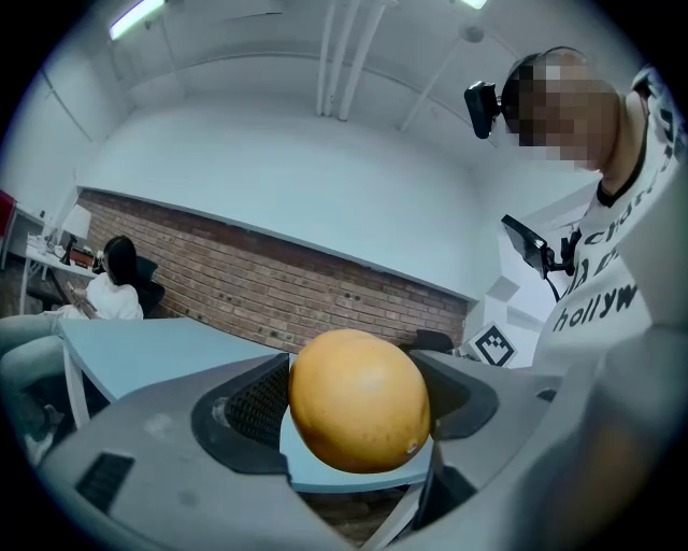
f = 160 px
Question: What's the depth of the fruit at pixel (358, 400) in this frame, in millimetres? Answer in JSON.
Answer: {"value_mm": 50}

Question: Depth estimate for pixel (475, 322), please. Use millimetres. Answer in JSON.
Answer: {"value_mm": 1181}

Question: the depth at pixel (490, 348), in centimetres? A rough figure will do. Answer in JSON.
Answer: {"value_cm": 19}

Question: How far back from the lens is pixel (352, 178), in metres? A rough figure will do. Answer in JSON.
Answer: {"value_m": 1.10}

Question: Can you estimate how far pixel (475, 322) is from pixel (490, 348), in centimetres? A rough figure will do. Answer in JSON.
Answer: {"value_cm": 138}

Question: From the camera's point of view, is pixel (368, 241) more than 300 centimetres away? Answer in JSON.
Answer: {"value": false}

